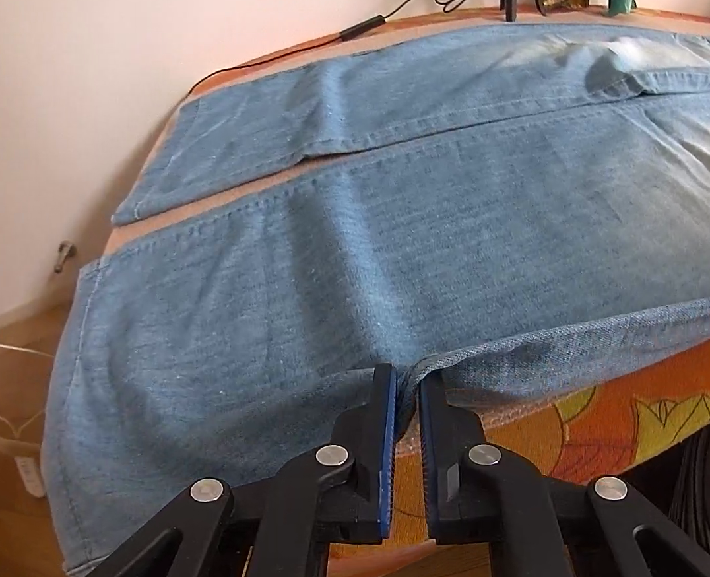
lens-to-spot at pixel [464, 538] distance: 6.5 centimetres
lens-to-spot at pixel [566, 421] distance: 13.0 centimetres
lens-to-spot at pixel [649, 313] distance: 12.5 centimetres
lens-to-spot at pixel [594, 187] distance: 19.8 centimetres
lens-to-spot at pixel [553, 249] distance: 18.0 centimetres
lens-to-spot at pixel [263, 94] distance: 39.1 centimetres
the spot at pixel [269, 433] distance from lens: 15.8 centimetres
